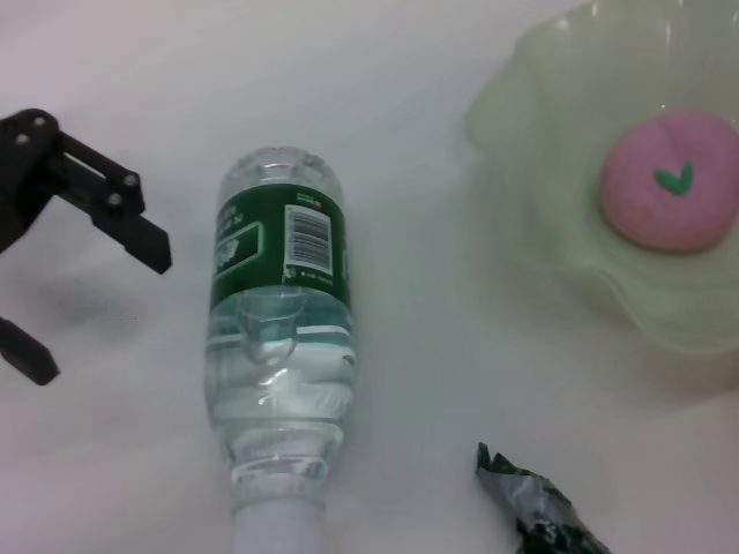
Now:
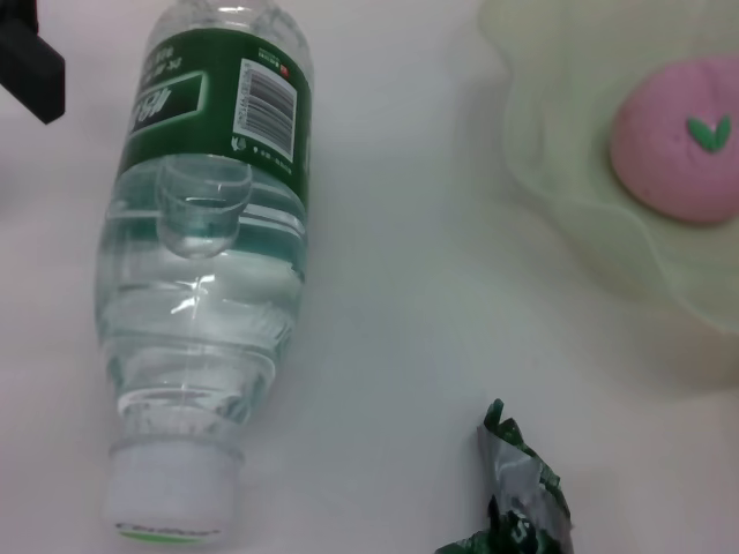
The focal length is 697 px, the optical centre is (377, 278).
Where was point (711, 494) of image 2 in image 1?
[718, 484]
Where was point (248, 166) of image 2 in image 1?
[299, 288]
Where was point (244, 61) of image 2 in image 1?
[287, 207]
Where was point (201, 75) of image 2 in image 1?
[257, 225]
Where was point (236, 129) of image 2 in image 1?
[287, 262]
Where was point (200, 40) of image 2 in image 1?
[253, 197]
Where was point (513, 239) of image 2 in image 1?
[527, 292]
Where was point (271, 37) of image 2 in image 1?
[305, 180]
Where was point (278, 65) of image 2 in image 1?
[313, 202]
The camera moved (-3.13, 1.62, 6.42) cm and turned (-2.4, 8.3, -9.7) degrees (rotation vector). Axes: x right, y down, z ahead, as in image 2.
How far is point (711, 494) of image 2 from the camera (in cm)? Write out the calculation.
Match in image 1: (718, 484)
Lens distortion: small
Corrected for the turn = (718, 484) rotated by (2.4, -8.3, 9.7) degrees = (564, 485)
Parallax in x = 564 - 711 = -147 px
Pixels from centre = 564 - 377 = 187 px
Depth = (focal length × move right - pixels from centre × move ahead) / parallax = (697 × (-3.13) - 187 × 6.42) / (-147) = (-2181.61 - 1200.54) / (-147) = -3382.15 / (-147) = 23.0 cm
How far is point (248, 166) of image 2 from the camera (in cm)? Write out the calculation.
Match in image 1: (299, 288)
Lens distortion: small
Corrected for the turn = (299, 288) rotated by (2.4, -8.3, 9.7) degrees = (197, 236)
Parallax in y = 236 - 166 = 70 px
Pixels from centre = 236 - 278 = -42 px
Depth = (focal length × move down - pixels from centre × move ahead) / parallax = (697 × 1.62 - (-42) × 6.42) / 70 = (1129.14 - (-269.64)) / 70 = 1398.78 / 70 = 20.0 cm
